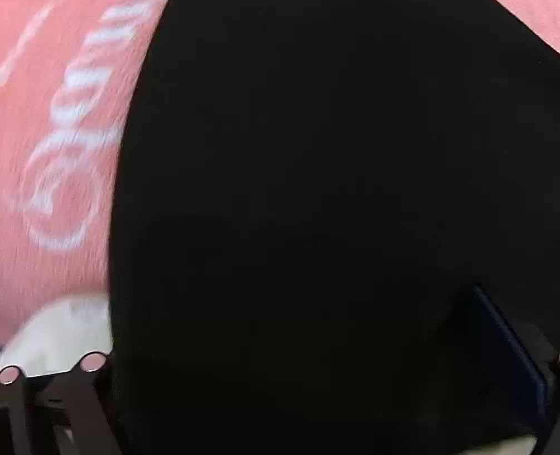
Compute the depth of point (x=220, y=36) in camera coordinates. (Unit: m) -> 0.101 m
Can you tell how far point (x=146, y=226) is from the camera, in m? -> 0.090 m
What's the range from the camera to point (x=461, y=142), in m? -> 0.104 m
